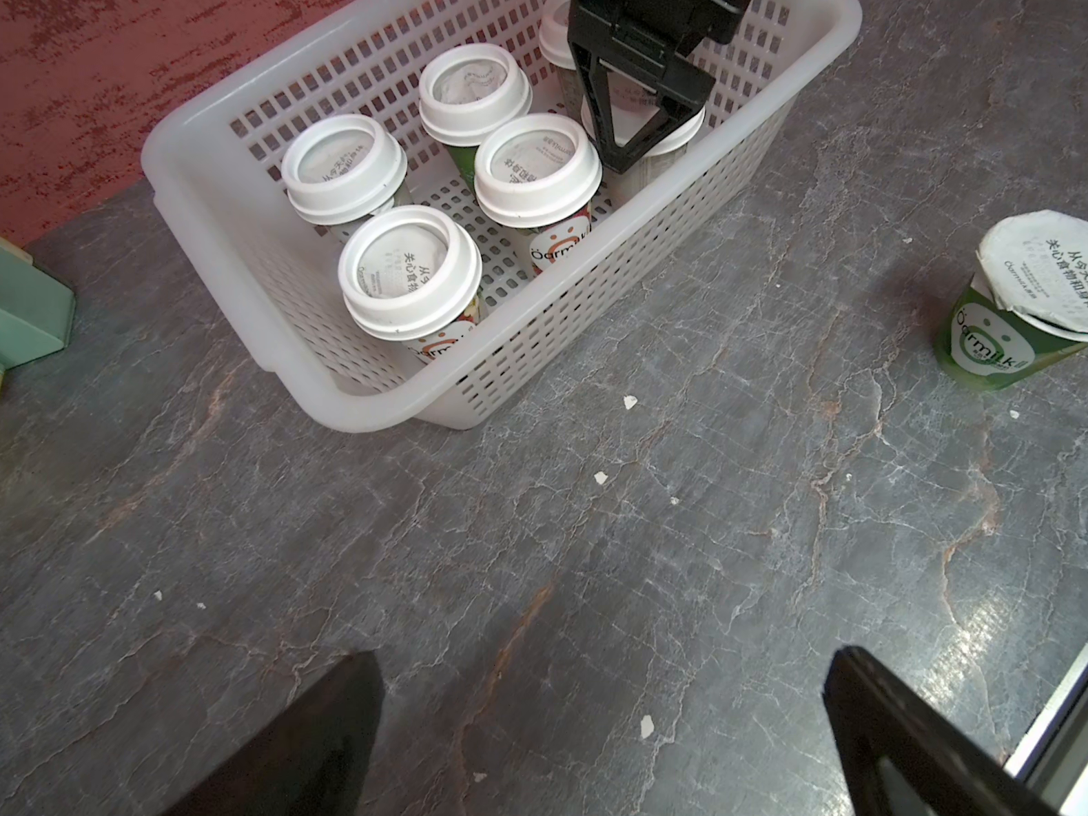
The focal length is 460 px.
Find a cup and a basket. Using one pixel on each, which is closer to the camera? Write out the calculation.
Cup: pixel (473, 80), depth: about 30.4 cm
Basket: pixel (202, 169), depth: about 27.6 cm
Depths: 27.6 < 30.4
Closer: basket
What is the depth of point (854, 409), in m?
0.271
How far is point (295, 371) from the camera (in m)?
0.187
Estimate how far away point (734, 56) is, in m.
0.316
